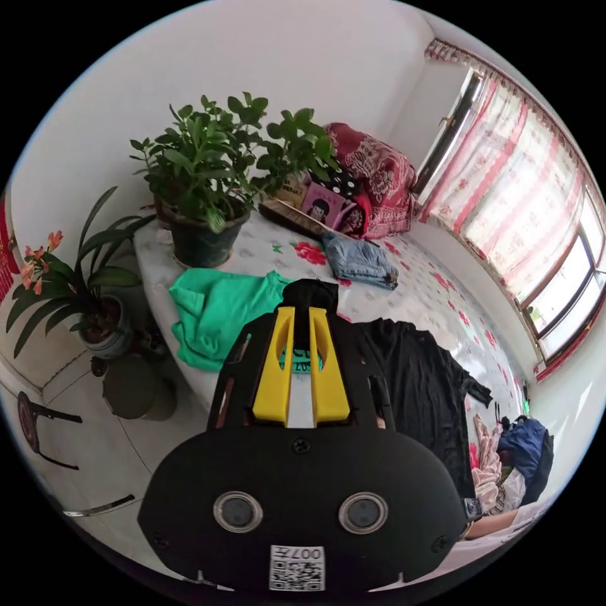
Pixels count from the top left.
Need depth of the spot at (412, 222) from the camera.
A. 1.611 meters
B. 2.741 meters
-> A.
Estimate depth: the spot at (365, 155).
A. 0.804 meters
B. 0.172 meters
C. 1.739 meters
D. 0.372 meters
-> A.
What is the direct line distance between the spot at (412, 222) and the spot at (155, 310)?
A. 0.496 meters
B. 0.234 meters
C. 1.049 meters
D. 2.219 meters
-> D.
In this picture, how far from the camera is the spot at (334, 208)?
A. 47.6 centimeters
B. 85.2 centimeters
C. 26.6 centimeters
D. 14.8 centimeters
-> B.
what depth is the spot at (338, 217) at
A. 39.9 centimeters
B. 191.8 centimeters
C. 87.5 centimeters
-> C.
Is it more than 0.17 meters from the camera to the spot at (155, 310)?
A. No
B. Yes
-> B.
